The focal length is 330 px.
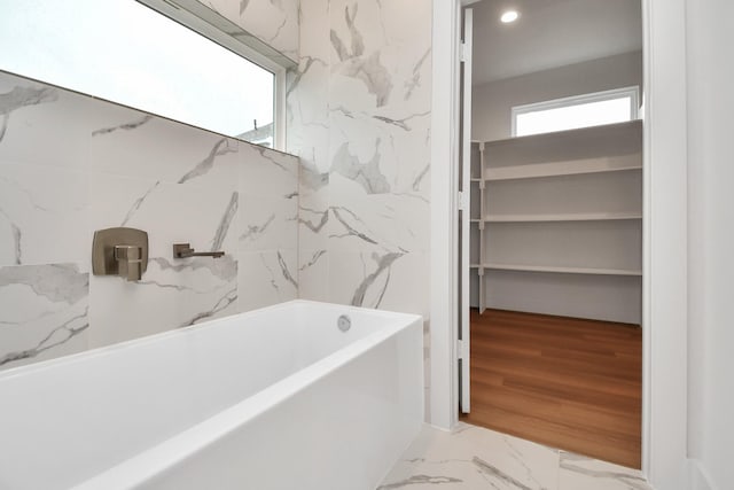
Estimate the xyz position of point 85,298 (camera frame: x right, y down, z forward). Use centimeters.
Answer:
(-99, 19, 116)

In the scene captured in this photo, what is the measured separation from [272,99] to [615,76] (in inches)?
138

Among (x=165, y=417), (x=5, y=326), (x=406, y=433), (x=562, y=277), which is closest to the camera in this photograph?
(x=5, y=326)

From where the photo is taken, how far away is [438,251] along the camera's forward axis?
5.27 feet

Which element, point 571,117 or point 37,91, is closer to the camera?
point 37,91

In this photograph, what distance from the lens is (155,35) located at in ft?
4.82

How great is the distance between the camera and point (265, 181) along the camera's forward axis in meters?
1.84

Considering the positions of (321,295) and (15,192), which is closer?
(15,192)

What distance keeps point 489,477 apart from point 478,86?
4.11 meters

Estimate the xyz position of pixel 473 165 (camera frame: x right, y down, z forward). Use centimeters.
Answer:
(129, -96, 399)

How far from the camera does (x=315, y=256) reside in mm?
1998

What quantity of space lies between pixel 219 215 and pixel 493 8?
8.81 ft

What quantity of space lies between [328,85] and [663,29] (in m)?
1.52

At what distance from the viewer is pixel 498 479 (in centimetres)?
125

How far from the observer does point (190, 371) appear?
1.33m

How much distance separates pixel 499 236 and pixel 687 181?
2.79 meters

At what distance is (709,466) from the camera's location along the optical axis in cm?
106

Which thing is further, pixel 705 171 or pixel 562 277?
pixel 562 277

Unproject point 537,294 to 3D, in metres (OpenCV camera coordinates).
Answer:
(1.95, 0.57, 3.75)

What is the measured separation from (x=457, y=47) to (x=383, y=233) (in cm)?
98

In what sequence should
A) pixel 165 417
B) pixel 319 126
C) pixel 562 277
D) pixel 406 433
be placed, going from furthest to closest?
pixel 562 277 > pixel 319 126 > pixel 406 433 > pixel 165 417

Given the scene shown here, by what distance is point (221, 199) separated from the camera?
1.60 metres

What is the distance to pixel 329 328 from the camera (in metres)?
1.79
